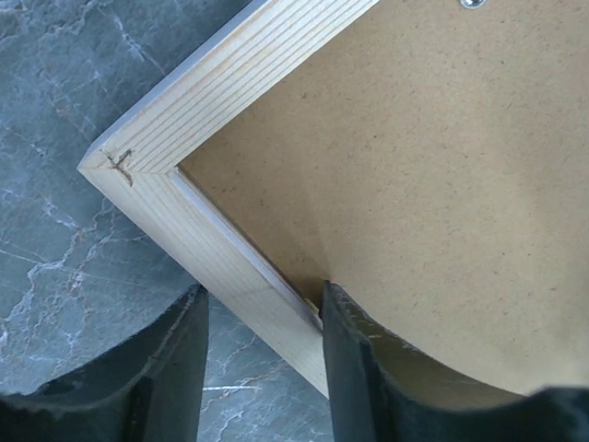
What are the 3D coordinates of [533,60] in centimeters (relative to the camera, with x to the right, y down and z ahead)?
(6.4, -4.3, 13.1)

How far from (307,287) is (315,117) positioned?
0.178 ft

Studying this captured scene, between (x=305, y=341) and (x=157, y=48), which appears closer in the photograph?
(x=157, y=48)

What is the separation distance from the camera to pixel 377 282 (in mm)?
156

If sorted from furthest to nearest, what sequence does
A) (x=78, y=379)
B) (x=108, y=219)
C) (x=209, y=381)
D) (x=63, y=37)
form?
(x=209, y=381) → (x=108, y=219) → (x=63, y=37) → (x=78, y=379)

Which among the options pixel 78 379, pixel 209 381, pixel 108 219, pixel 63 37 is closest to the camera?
pixel 78 379

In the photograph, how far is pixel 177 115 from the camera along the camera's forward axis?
11.2 cm

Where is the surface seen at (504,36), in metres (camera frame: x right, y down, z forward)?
(0.054, -0.048, 0.126)

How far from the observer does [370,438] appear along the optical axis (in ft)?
0.237

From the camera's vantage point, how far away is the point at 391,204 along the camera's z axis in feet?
0.471

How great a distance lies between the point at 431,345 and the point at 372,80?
9.7 centimetres

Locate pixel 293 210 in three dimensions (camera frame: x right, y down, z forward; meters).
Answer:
(-0.001, -0.003, 0.140)

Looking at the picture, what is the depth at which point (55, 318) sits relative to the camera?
0.504 feet

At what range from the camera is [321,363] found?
0.159m

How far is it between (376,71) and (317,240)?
0.168 ft

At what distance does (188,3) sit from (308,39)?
0.109ft

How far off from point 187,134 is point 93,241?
2.10 inches

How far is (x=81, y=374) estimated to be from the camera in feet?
0.252

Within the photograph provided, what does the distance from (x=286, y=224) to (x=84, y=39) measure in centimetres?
7.3

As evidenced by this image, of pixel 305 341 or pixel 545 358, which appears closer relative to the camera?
pixel 305 341

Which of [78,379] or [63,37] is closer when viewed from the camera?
[78,379]

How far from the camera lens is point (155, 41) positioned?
4.75 inches

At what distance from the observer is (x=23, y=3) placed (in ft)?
0.367
